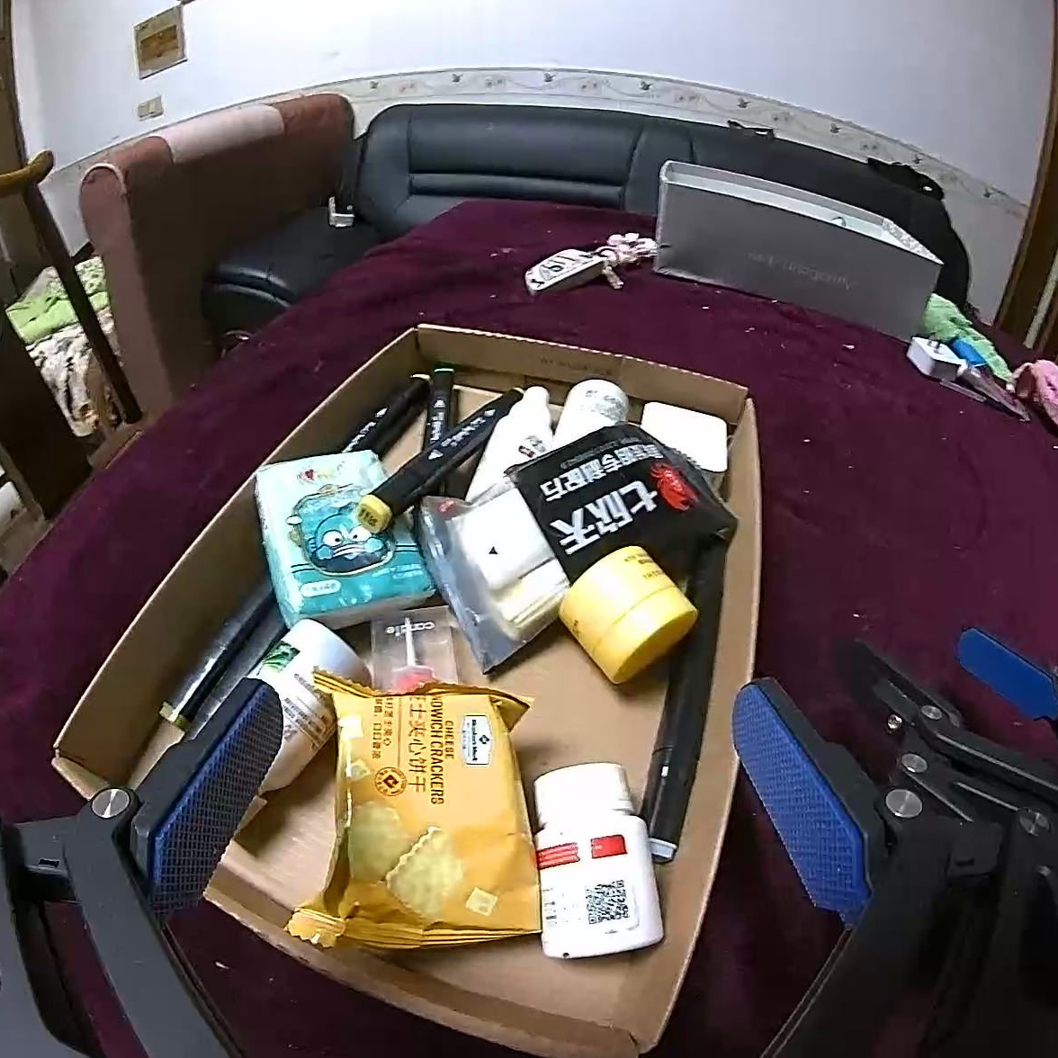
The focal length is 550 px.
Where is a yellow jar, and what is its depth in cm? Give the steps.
Position in the image: (626, 611)
Edges: (582, 648), (668, 577)
Size in pixels = √((668 - 582)² + (648 - 577)²) = 112 px
Real size ≈ 3.8 cm
Distance = focal length · real size / size in pixels = 550 · 3.8 / 112 = 18.7 cm
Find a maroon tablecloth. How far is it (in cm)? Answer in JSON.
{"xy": [905, 480], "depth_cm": 28.6}
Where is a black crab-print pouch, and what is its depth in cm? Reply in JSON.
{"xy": [617, 498], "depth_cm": 20.3}
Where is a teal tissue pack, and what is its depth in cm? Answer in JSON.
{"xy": [343, 543], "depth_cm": 19.9}
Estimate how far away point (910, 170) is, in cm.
107.0
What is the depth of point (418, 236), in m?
0.53
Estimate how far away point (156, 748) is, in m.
0.16
